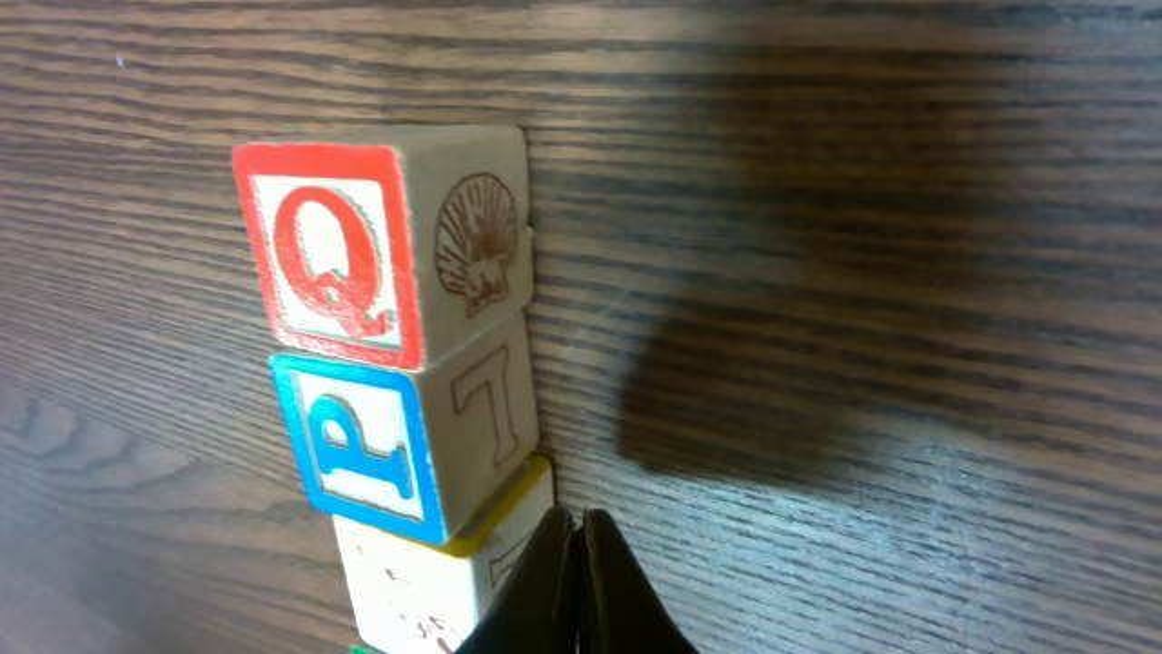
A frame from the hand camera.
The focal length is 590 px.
### For a two-finger grasp, how wide is the small wooden block at column 385, row 211? Use m. Answer in JSON.
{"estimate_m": 0.040}

### What's the range from the camera to the small wooden block at column 385, row 211? Use m. Answer in JSON.
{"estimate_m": 0.071}

